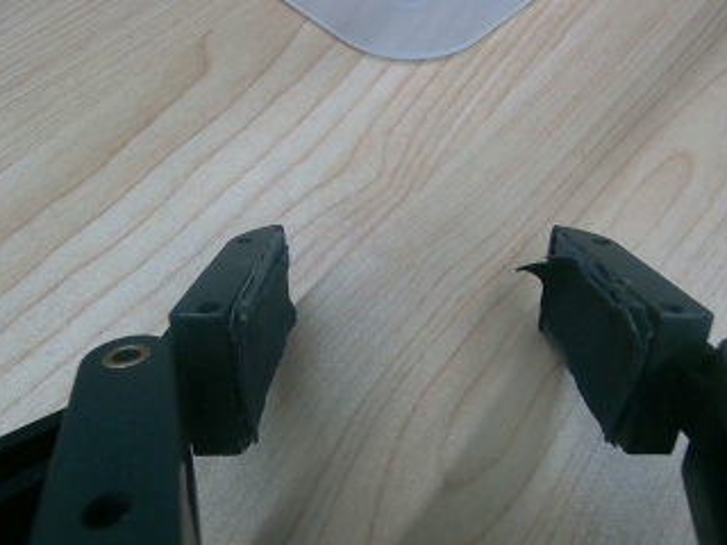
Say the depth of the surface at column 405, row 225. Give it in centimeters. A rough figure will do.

About 12 cm.

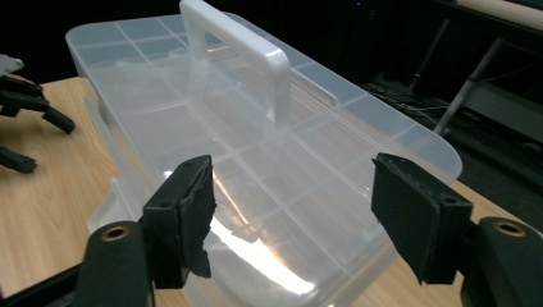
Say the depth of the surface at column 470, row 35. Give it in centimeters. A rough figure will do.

About 161 cm.

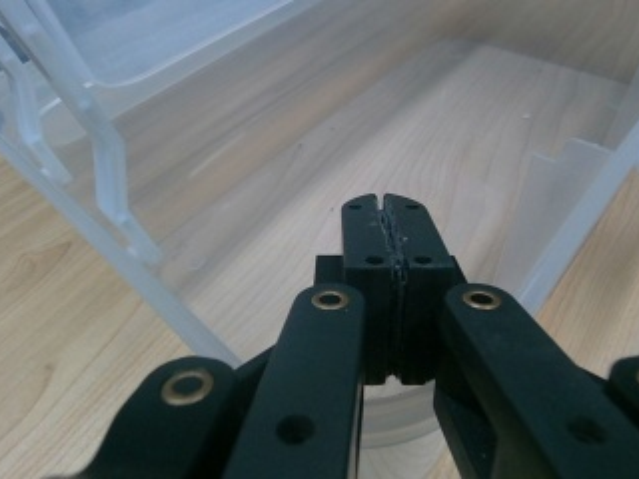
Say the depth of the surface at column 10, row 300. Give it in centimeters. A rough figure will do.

About 23 cm.

